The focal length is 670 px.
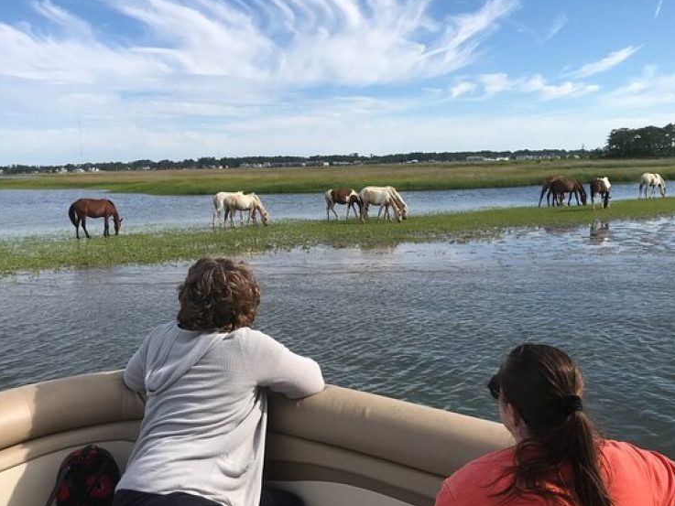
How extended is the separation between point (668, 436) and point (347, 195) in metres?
26.7

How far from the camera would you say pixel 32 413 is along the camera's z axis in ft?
11.9

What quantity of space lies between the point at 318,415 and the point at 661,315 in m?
7.86

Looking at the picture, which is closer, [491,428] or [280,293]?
[491,428]

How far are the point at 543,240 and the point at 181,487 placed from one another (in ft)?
57.1

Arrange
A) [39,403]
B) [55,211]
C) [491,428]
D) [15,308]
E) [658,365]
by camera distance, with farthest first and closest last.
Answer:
[55,211] > [15,308] > [658,365] > [39,403] > [491,428]

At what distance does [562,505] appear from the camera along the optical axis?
1.96 meters

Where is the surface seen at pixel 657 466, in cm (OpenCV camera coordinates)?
(113, 75, 233)

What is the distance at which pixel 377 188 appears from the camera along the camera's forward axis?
28.7 meters

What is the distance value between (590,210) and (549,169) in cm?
4972

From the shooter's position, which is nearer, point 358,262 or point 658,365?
point 658,365

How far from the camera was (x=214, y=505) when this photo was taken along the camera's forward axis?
2.94 metres

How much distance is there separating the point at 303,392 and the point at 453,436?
83 centimetres

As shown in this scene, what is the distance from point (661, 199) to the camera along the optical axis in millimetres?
33570

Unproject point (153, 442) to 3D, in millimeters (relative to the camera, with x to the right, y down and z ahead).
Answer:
(-839, 864, 3052)

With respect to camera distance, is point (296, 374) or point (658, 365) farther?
point (658, 365)

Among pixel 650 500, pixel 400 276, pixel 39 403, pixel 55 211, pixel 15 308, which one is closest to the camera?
pixel 650 500

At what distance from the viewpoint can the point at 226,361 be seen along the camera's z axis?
10.3 feet

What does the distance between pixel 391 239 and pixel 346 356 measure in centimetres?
1264

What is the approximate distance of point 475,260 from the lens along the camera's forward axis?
51.2ft

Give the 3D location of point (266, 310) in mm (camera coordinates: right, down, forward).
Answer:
(-1198, 968, 11199)

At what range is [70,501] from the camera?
354 centimetres

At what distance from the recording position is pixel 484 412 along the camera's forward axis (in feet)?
20.8
